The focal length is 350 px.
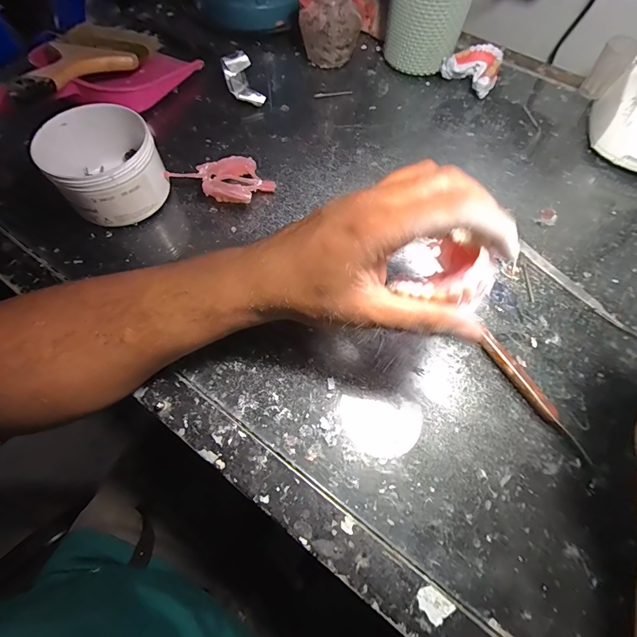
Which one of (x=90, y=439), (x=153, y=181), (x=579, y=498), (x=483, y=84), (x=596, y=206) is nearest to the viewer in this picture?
(x=579, y=498)

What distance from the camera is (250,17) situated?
456 millimetres

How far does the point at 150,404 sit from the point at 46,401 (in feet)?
0.203

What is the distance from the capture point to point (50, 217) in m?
0.418

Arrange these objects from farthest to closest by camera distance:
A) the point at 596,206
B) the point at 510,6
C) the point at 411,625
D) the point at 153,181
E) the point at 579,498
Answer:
1. the point at 510,6
2. the point at 596,206
3. the point at 153,181
4. the point at 579,498
5. the point at 411,625

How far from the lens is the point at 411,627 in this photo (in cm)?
20.7

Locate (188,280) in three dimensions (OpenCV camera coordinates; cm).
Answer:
(-8.1, -2.3, 21.7)

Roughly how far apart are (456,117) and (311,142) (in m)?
0.179

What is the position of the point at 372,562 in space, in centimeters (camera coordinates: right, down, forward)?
(3.4, 15.4, 22.1)

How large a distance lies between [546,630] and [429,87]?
1.741 ft

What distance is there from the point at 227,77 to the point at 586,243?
16.81 inches

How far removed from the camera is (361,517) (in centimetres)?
23.2

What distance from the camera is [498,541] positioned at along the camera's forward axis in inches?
8.94

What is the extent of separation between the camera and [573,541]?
0.750 feet

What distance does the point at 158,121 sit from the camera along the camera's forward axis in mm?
401

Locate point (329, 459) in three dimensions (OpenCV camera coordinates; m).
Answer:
(0.007, 0.099, 0.246)

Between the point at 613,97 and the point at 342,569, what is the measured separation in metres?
0.524

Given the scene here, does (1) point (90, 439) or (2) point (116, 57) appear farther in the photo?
(1) point (90, 439)

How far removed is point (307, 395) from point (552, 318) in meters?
0.218

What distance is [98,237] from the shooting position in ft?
1.071

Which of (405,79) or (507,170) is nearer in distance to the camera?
(507,170)

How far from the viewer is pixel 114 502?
1.425 ft

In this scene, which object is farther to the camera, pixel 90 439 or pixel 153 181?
pixel 90 439
